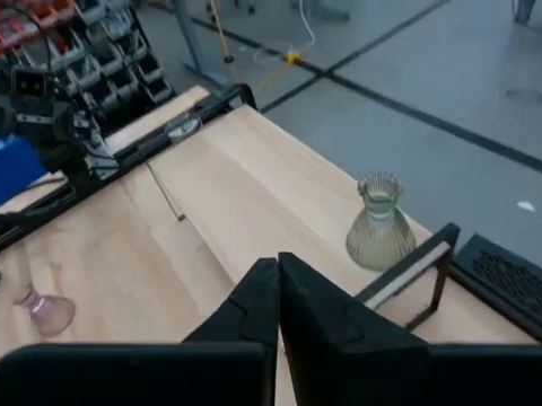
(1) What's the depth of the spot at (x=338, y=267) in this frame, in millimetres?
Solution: Around 395 millimetres
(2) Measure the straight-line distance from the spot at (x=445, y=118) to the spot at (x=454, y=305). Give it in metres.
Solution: Around 1.72 metres
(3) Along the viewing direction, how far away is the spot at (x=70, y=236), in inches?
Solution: Around 29 inches
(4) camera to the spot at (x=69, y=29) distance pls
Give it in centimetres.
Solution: Around 201 centimetres
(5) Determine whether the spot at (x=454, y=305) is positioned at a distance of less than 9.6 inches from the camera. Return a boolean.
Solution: False
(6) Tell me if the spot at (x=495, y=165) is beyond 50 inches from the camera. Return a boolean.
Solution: True
